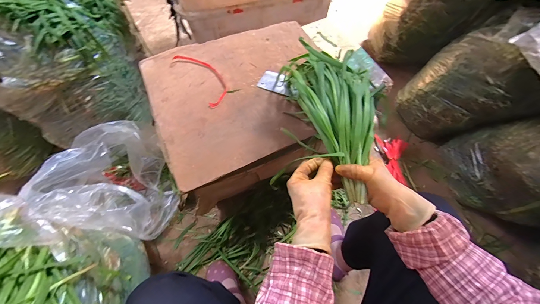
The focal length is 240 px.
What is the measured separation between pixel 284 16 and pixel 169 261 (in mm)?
1011

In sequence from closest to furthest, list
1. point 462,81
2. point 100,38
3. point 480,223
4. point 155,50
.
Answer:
point 100,38 → point 462,81 → point 480,223 → point 155,50

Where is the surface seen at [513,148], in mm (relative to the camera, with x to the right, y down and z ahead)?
(686, -11, 679)

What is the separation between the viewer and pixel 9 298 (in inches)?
13.73

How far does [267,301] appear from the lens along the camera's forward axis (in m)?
0.319

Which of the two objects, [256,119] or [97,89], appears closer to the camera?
[256,119]

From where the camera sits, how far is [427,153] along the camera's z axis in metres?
0.984

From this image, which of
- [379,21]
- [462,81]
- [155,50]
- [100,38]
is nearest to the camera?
[100,38]

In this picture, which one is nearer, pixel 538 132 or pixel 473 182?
pixel 538 132

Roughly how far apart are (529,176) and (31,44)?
1.266 m

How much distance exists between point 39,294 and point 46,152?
2.780 ft

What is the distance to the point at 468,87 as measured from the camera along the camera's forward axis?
2.524 feet

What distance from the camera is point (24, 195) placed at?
650mm

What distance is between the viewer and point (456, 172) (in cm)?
85.9

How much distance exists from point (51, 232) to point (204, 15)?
0.807 metres

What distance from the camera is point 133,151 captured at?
2.586 feet

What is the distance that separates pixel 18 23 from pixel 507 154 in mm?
1290

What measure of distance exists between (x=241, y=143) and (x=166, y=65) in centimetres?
36.4

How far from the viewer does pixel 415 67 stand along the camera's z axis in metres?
1.081

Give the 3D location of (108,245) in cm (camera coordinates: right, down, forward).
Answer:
(-40.2, 23.4, 59.9)

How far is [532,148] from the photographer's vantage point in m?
0.634

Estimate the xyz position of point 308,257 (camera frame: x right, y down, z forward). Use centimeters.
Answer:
(5.3, 14.5, 33.0)

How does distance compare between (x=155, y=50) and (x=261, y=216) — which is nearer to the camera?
(x=261, y=216)
